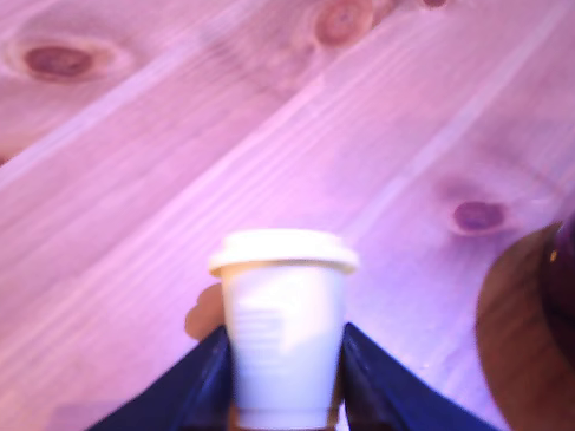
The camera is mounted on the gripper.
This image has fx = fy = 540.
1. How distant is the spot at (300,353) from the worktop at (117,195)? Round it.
Around 0.08m.
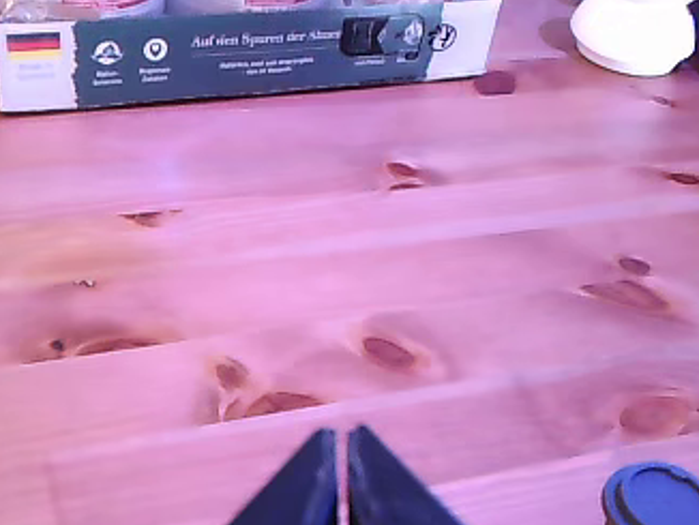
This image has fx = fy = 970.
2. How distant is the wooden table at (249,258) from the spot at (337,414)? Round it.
Around 0.10m.
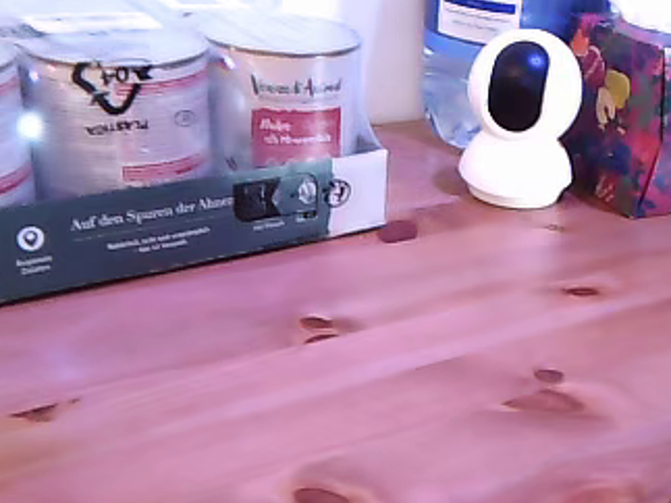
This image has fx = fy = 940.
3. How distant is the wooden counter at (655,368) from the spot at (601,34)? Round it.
Around 0.29m.
